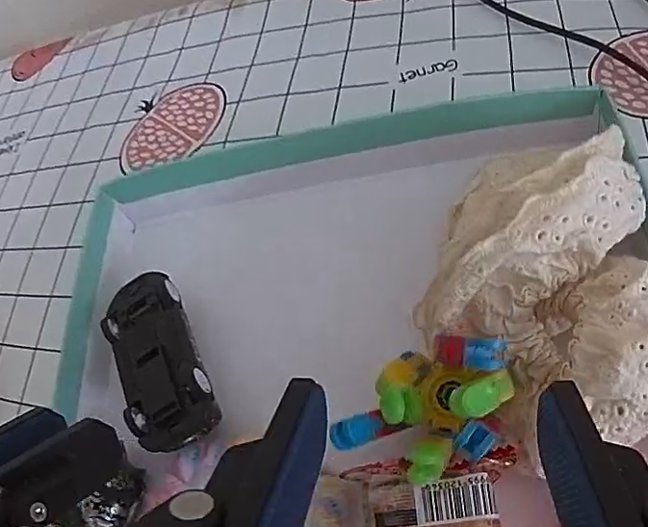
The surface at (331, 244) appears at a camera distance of 241 millimetres.
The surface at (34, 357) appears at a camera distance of 273 millimetres.
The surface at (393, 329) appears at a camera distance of 214 millimetres.
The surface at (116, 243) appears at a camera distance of 267 millimetres.
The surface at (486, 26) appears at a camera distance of 287 millimetres.
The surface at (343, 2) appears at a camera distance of 332 millimetres.
